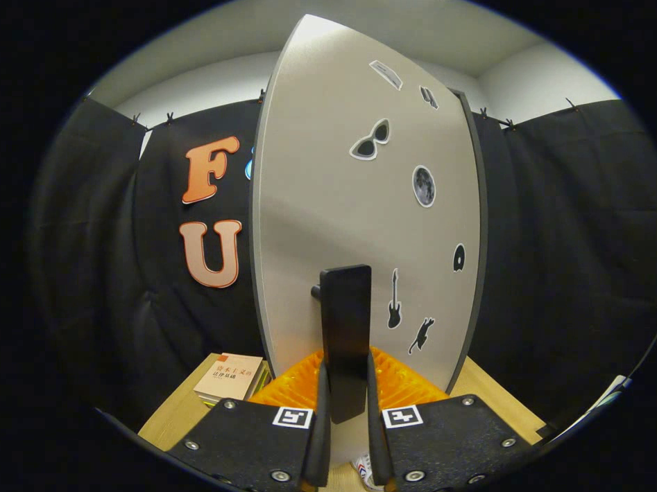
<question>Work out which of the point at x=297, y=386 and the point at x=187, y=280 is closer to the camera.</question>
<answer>point at x=297, y=386</answer>
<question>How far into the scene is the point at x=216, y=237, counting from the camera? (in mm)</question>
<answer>754</answer>
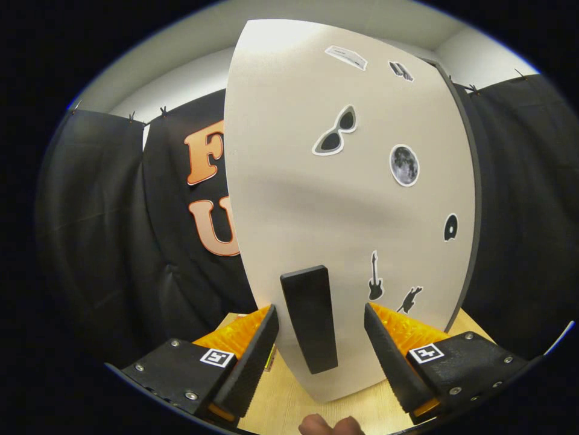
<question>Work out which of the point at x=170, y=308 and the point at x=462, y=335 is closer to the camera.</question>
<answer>point at x=462, y=335</answer>
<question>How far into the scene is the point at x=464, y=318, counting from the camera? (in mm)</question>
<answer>433</answer>
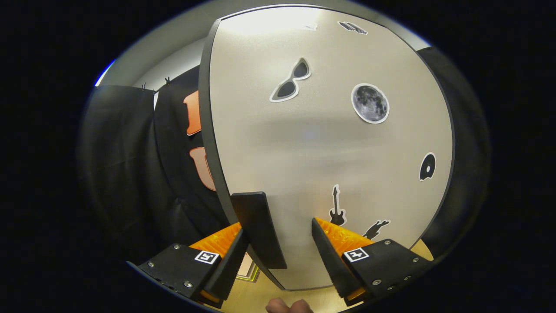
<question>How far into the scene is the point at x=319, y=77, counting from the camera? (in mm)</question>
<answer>107</answer>
